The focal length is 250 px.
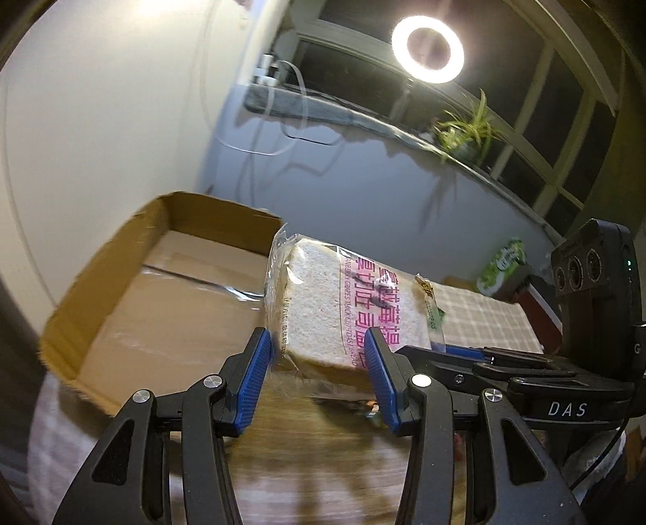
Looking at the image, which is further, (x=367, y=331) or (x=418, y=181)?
(x=418, y=181)

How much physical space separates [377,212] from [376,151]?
0.679 ft

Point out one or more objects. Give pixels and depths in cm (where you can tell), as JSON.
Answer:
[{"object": "open cardboard box", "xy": [132, 292], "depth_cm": 21.1}, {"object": "plant", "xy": [466, 128], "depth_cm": 63.7}, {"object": "ring light", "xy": [428, 49]}, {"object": "green bag", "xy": [503, 263], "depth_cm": 85.7}]

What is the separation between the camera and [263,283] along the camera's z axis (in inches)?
11.41

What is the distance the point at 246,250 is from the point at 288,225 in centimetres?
49.7

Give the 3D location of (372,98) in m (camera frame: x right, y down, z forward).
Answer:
(0.285, -0.941, 1.197)

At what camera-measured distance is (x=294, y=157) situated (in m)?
0.672

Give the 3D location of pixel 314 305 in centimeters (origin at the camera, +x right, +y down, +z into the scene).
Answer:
(-0.4, 2.2, 12.5)

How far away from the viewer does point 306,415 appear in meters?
0.191

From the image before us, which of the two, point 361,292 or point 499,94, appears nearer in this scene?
point 361,292

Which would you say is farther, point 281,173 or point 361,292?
point 281,173

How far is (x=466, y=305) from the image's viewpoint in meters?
0.413

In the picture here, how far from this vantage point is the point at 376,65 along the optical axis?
1062 mm

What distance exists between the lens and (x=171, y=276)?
247 millimetres

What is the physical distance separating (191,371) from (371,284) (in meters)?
0.168

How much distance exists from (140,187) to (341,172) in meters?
0.551

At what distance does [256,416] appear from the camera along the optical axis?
176 millimetres

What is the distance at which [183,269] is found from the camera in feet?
0.849
